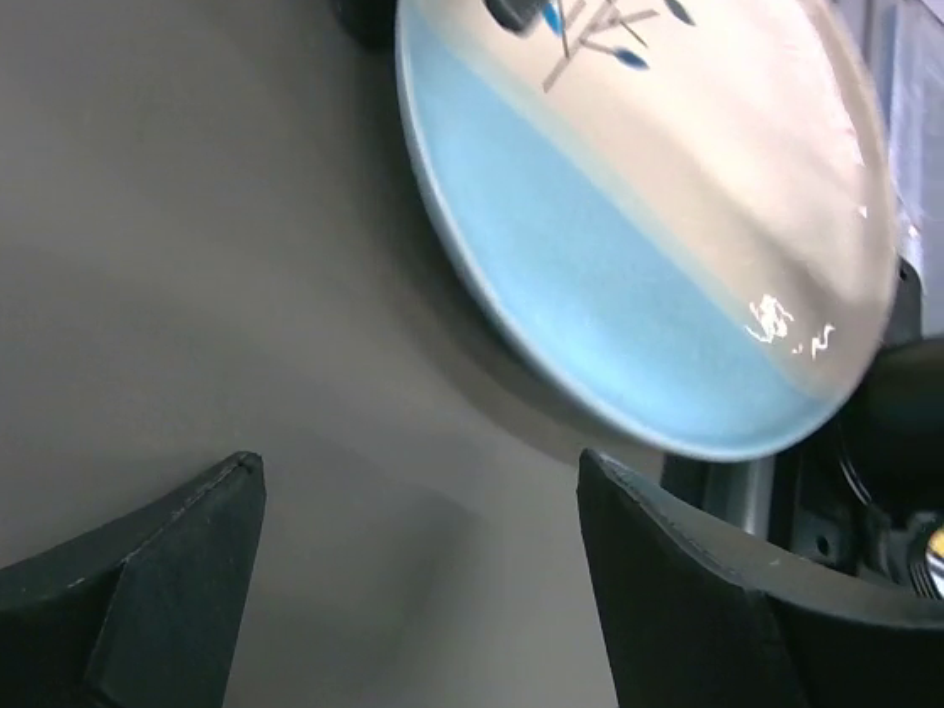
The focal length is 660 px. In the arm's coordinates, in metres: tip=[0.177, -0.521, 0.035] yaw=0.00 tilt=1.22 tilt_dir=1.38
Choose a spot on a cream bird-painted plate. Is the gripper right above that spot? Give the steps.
Cream bird-painted plate: at (649, 157)
Spot straight below the gripper: (379, 481)
Error right in the image ≈ 0.084 m
Error up in the image ≈ 0.109 m
Image right, in the arm's axes = (cos(yaw), sin(yaw)) = (cos(0.00), sin(0.00)) = (1.000, 0.000)
Image up, in the arm's axes = (-sin(yaw), cos(yaw)) = (0.000, 1.000)
Move = error right × image right + error up × image up = 0.084 × (1.000, 0.000) + 0.109 × (0.000, 1.000) = (0.084, 0.109) m
Target = tip + move = (0.177, -0.521) + (0.084, 0.109) = (0.261, -0.412) m
Length of the move = √(0.084² + 0.109²) = 0.138 m
Lined up (within 0.02 m)? 0.138 ≥ 0.02, so no
